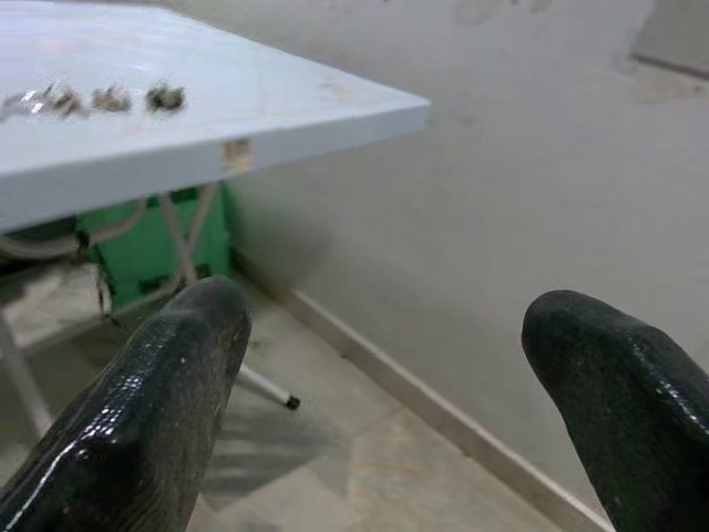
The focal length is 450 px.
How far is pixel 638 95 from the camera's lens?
61.1 centimetres

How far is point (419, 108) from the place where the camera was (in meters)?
0.62

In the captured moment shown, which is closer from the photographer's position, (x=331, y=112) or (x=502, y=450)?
(x=331, y=112)

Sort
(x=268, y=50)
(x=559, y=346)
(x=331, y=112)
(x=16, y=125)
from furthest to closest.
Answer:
(x=268, y=50)
(x=331, y=112)
(x=16, y=125)
(x=559, y=346)

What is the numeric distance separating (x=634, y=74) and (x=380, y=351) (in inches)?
29.94

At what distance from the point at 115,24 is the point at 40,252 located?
0.41 meters

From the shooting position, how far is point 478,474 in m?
0.98

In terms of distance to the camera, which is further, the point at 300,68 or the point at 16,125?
the point at 300,68

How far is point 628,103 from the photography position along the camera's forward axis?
0.62m

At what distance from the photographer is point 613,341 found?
0.07m

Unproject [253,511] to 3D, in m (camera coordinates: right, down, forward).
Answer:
(-0.197, 0.460, 0.836)

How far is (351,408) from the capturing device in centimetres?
105.6

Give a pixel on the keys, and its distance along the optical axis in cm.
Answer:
(101,101), 43.7 cm

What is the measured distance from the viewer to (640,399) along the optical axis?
2.61 inches

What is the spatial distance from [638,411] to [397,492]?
3.124ft

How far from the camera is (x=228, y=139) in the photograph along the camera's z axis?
40.3 centimetres

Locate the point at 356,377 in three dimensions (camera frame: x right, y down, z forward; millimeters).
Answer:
(-5, 282, 1136)

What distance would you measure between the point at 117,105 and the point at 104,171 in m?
0.14
